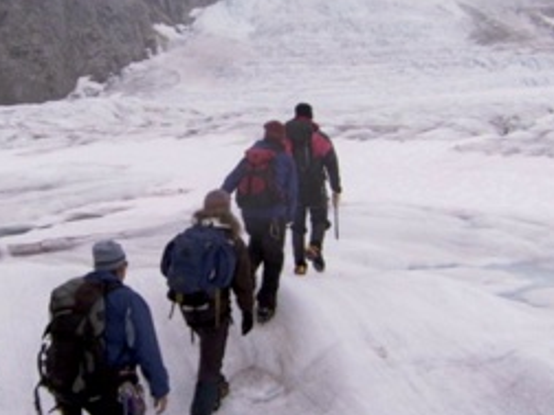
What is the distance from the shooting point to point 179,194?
66.0ft

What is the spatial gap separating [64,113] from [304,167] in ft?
130

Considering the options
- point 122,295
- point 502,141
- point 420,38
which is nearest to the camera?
point 122,295

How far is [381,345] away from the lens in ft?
26.2

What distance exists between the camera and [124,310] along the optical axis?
535cm

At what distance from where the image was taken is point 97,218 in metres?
17.0

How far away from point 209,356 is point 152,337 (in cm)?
125

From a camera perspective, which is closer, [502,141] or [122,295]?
[122,295]

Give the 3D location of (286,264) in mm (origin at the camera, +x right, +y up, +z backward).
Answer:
(130, -771, -10767)

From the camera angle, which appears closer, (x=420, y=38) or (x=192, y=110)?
(x=192, y=110)

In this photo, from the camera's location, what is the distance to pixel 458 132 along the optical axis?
110 feet

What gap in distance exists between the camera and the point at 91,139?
3697 centimetres

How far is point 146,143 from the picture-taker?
3560cm

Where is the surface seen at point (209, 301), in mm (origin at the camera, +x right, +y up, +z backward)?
(-550, -771, -6501)

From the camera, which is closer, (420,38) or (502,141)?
(502,141)

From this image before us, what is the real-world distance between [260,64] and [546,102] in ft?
112

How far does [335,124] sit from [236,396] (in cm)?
3272

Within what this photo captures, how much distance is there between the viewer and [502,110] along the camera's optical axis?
134ft

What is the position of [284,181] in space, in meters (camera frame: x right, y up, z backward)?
(0.08, 0.27, -8.27)

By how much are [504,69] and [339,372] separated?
63271mm

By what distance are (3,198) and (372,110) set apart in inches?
1168

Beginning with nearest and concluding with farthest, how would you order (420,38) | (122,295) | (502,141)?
(122,295)
(502,141)
(420,38)

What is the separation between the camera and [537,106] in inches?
1640
